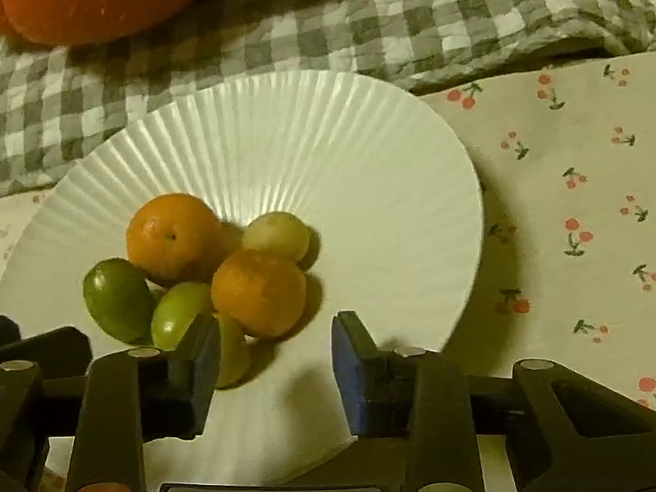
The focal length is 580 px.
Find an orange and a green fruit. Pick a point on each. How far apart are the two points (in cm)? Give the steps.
Orange: at (256, 287), depth ~ 21.2 cm
Green fruit: at (121, 304), depth ~ 22.9 cm
Offset in the image plane ~ 5.7 cm
Depth offset = 22.9 - 21.2 = 1.7 cm
Total distance = sqrt(offset in the image plane**2 + depth offset**2) = sqrt(5.7**2 + 1.7**2) = 5.9 cm
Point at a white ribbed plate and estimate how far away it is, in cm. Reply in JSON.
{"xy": [346, 153], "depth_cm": 26.0}
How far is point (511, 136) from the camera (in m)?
0.257
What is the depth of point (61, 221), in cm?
27.9
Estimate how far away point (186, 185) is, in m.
0.291
